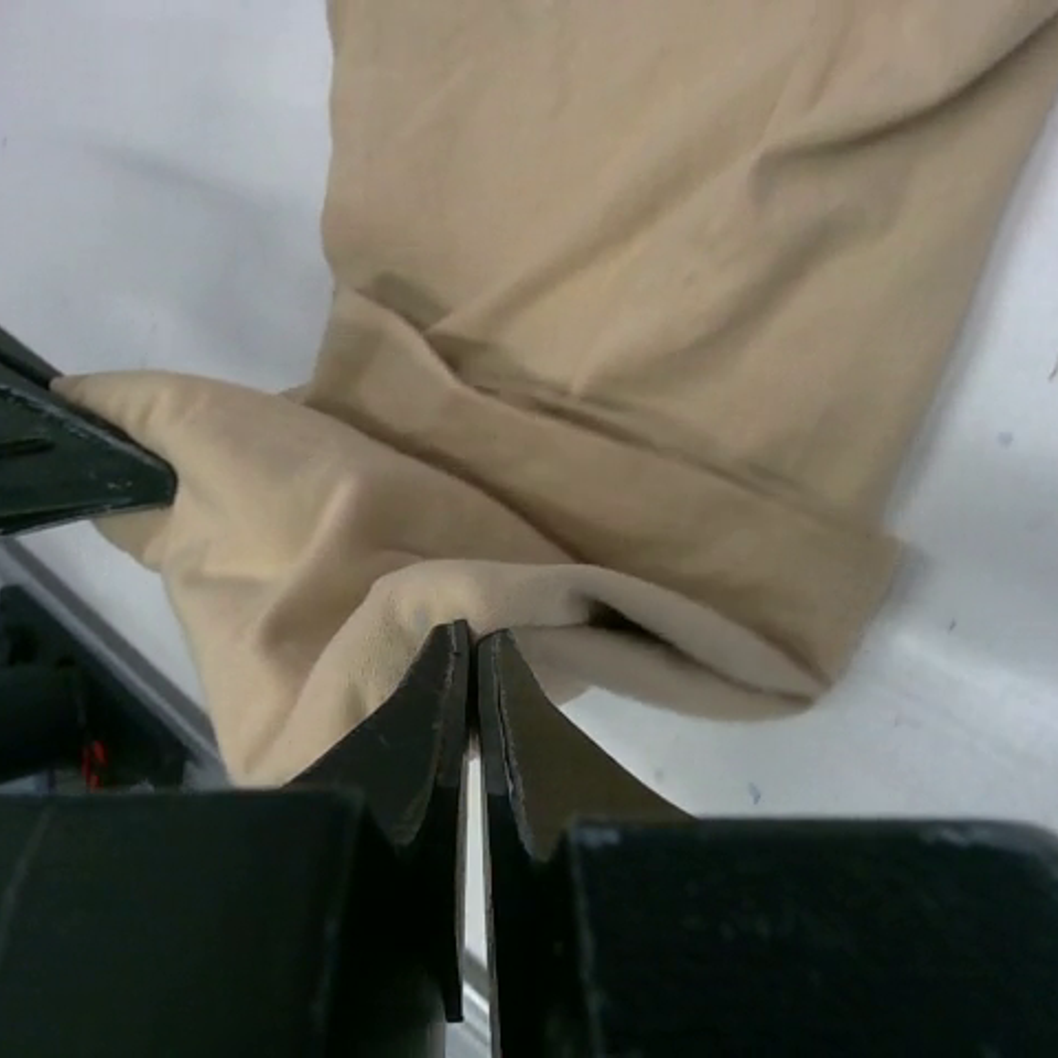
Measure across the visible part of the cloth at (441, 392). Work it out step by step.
Real span: about 23.8 cm
Edge pixels: (62, 392), (933, 392)
Span in pixels = 933 - 62 = 871 px
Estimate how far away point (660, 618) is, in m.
0.222
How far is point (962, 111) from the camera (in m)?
0.208
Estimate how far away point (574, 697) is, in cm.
28.1
